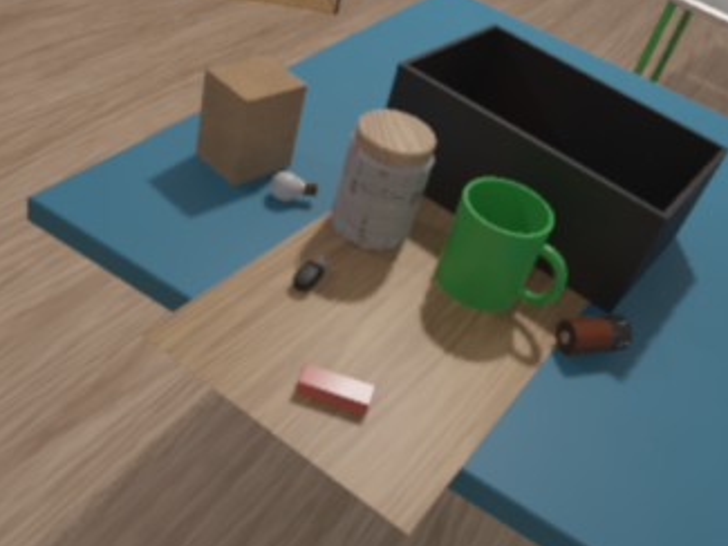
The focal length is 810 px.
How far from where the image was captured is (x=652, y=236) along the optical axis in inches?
28.17

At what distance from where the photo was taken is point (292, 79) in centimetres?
77.8

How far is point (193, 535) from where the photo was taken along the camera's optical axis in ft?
3.956

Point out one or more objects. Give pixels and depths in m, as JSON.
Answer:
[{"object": "box", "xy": [249, 117], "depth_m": 0.745}, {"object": "block", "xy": [334, 390], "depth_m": 0.609}, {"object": "battery", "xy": [592, 334], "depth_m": 0.703}, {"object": "jar", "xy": [381, 180], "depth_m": 0.709}]

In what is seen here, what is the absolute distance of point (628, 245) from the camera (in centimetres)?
73.4

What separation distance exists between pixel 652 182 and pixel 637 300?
168 mm

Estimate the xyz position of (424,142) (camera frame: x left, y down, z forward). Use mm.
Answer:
(-54, -117, 716)

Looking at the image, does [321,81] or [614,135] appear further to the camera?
[321,81]

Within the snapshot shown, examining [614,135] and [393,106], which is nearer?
[393,106]

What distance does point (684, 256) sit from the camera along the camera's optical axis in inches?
34.94

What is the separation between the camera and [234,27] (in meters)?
2.441

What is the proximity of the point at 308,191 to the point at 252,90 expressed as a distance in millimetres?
109

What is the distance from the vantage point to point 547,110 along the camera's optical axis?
94.0 cm

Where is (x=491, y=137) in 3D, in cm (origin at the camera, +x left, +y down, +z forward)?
(-12.3, -13.1, 77.4)

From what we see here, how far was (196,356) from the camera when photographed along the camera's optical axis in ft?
2.036

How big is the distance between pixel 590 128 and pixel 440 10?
1.412 feet

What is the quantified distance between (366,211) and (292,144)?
0.135 meters
